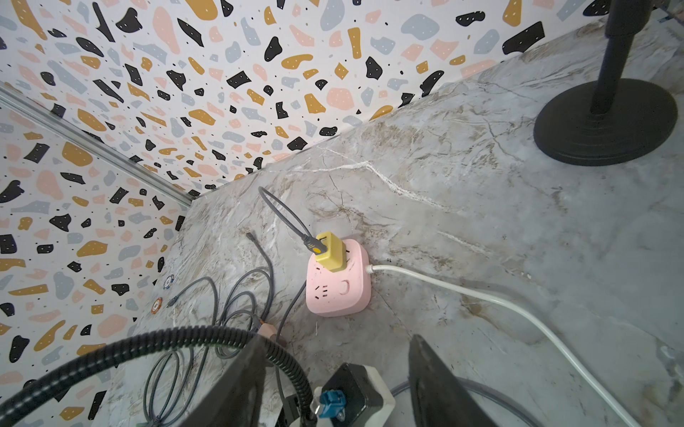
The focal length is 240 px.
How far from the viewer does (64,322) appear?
606mm

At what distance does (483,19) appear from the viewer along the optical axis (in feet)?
1.29

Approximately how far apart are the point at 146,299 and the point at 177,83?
0.61m

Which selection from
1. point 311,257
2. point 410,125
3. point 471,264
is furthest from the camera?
point 410,125

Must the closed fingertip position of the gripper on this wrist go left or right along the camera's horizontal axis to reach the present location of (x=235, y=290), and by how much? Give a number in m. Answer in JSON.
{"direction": "left", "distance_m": 0.213}

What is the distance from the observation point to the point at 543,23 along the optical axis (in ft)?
1.27

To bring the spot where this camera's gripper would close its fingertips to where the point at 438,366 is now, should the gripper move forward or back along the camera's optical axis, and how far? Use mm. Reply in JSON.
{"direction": "back", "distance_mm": 20}

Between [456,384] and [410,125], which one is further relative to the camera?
[410,125]

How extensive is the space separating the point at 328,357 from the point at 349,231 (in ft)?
0.59

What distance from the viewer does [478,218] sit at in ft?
1.01

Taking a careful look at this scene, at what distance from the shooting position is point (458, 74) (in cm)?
46.5

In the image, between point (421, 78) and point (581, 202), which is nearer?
point (581, 202)

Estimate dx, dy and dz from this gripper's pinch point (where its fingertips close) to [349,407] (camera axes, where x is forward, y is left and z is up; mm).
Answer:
(74, -8, -78)

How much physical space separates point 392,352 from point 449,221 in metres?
0.17

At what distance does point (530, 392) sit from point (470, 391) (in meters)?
0.05

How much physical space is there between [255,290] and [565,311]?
1.478 ft

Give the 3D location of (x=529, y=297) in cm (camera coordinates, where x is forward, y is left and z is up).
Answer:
(24.5, -19.8, -8.2)

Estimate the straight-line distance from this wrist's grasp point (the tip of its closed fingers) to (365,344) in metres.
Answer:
0.24

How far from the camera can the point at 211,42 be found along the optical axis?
46.6cm

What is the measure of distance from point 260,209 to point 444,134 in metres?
0.44

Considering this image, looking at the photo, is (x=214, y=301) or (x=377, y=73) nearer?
(x=377, y=73)

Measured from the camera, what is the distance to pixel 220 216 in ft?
2.28

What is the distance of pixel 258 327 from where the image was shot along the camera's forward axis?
40.1 cm

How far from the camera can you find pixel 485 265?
0.28 metres

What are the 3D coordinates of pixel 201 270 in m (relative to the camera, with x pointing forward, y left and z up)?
(0.612, 0.346, -0.139)

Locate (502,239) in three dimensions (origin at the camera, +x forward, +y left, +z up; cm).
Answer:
(28.3, -19.5, -3.0)

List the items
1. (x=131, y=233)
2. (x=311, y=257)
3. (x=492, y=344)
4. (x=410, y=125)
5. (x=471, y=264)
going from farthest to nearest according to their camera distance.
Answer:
(x=131, y=233), (x=410, y=125), (x=311, y=257), (x=471, y=264), (x=492, y=344)
